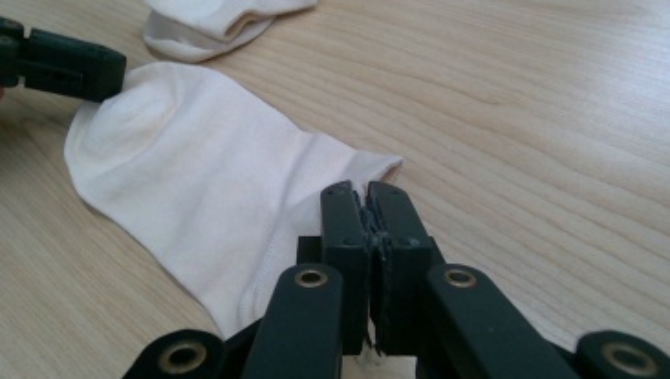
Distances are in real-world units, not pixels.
the spot at x=526, y=97 to the spot at x=590, y=72 straight line - 35 millimeters
the spot at x=367, y=48 camera depth - 212 millimeters
closer to viewer the spot at x=639, y=30 vs the cuff @ x=372, y=169 - the cuff @ x=372, y=169
the spot at x=409, y=191 distance from the cuff @ x=372, y=169 - 19 millimeters
3D distance between the spot at x=628, y=314 and the spot at x=639, y=30 - 148 millimeters
